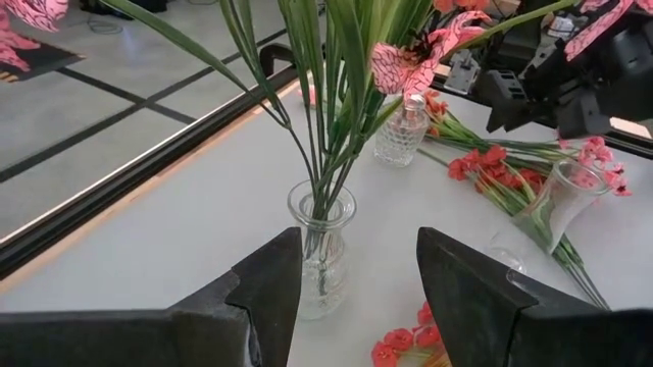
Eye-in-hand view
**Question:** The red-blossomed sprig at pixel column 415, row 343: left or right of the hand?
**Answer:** right

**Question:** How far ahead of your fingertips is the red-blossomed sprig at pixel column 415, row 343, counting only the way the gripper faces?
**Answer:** 144 millimetres

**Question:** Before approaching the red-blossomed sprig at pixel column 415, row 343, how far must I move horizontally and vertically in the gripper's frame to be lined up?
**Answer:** right 70 millimetres, down 188 millimetres

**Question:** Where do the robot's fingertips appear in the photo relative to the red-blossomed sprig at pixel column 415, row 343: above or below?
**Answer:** above

